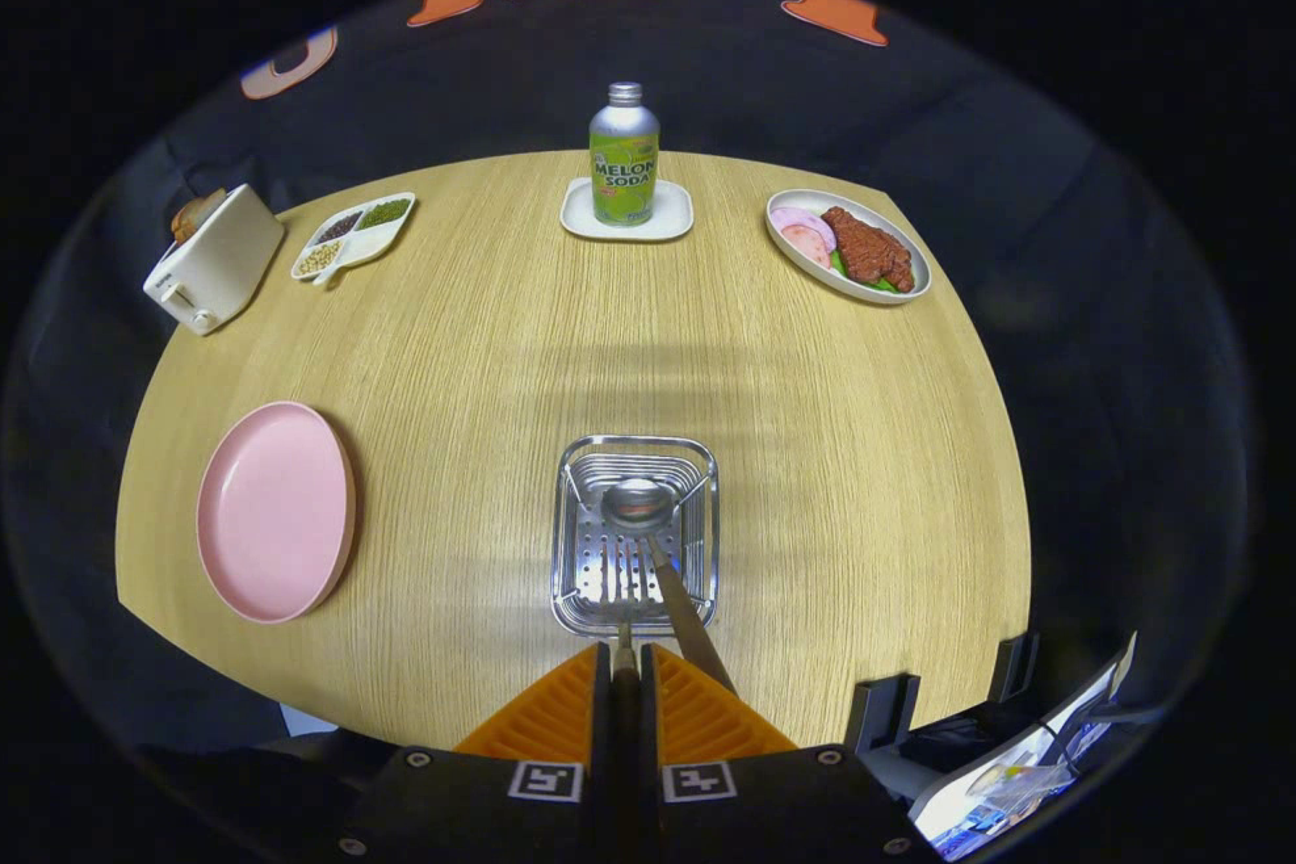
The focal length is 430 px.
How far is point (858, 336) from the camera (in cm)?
32.6
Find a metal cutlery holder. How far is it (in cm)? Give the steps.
Location: (574, 512)
Edge pixels: (554, 532), (717, 540)
Size in the image = sqrt((717 - 554)^2 + (540 - 532)^2) = 163 px
True size ≈ 10.4 cm
Depth = focal length * true size / size in the image = 430 * 10.4 / 163 = 27.4 cm
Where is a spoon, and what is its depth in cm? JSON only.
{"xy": [640, 500], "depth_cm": 26.9}
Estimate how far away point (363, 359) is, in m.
0.321
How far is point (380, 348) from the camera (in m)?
0.324
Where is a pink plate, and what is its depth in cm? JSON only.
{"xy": [275, 510], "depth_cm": 27.3}
